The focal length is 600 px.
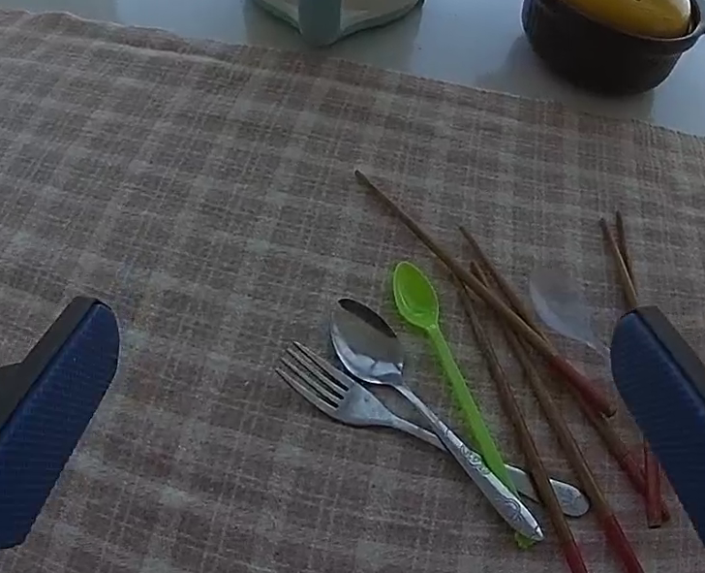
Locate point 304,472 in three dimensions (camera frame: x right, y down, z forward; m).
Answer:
(-0.023, 0.094, 0.290)

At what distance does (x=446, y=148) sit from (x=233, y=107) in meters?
0.156

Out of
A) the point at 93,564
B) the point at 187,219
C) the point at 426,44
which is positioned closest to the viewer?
the point at 93,564

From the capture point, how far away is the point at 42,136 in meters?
0.381

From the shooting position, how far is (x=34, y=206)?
35.1cm

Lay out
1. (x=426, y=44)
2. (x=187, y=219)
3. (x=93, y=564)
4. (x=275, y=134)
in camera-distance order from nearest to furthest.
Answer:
(x=93, y=564) → (x=187, y=219) → (x=275, y=134) → (x=426, y=44)

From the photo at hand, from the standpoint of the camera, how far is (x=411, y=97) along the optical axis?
16.94 inches

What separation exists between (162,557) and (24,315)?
15.8 centimetres

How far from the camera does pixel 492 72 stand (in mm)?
460

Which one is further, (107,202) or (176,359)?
(107,202)

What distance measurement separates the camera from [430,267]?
35.8 centimetres

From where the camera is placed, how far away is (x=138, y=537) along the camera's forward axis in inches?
10.35

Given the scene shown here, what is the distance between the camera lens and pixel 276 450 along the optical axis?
295 millimetres

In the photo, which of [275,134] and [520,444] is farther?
[275,134]

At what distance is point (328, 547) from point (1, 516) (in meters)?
0.222

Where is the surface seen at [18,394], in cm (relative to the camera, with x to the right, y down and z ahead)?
(-5.1, 2.0, 8.2)

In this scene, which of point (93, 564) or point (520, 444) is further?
point (520, 444)

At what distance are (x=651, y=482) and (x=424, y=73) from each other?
1.126ft

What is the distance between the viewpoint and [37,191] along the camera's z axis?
0.358 meters

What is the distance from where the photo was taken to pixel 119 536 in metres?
0.262

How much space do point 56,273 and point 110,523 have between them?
0.499 ft

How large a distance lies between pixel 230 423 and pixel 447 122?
26.2cm

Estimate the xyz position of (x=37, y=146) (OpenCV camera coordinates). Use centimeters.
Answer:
(-22.6, -8.8, 37.7)
